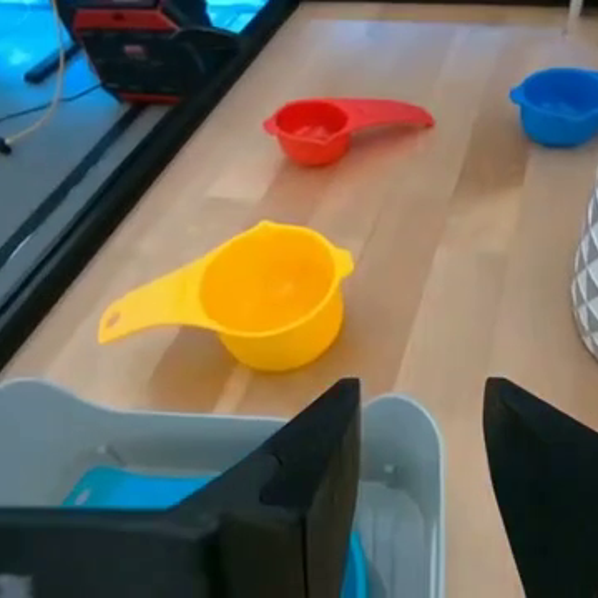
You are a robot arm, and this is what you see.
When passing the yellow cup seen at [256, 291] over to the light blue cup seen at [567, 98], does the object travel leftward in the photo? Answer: No.
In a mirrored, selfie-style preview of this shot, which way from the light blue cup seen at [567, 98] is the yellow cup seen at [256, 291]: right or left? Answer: Right.
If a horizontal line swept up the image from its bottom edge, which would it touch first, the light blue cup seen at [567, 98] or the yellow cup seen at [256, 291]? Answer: The yellow cup.
